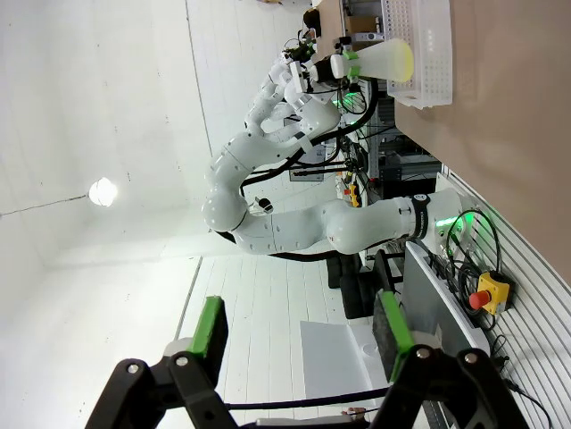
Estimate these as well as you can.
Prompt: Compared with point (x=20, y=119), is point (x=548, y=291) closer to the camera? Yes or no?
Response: Yes

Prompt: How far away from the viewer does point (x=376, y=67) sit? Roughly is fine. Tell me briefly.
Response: Point (x=376, y=67) lies at roughly 2 feet from the camera.

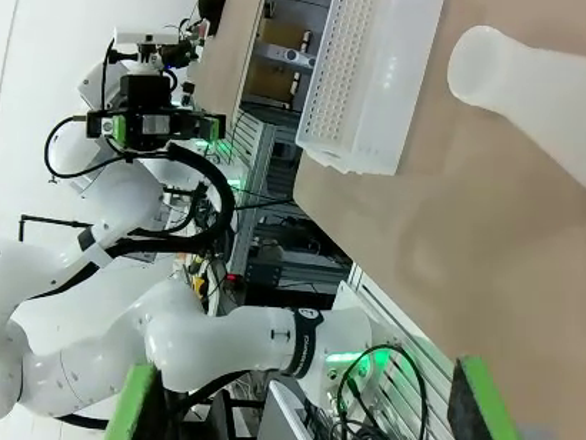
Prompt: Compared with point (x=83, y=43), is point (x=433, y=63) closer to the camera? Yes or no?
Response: Yes

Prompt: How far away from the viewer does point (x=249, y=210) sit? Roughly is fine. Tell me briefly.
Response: Point (x=249, y=210) lies at roughly 6 feet from the camera.

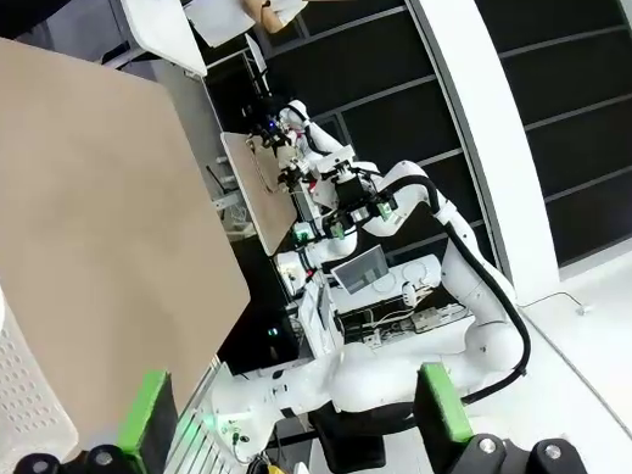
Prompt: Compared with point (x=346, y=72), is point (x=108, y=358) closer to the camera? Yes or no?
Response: Yes

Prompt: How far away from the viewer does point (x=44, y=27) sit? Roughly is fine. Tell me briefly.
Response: Point (x=44, y=27) lies at roughly 4 feet from the camera.

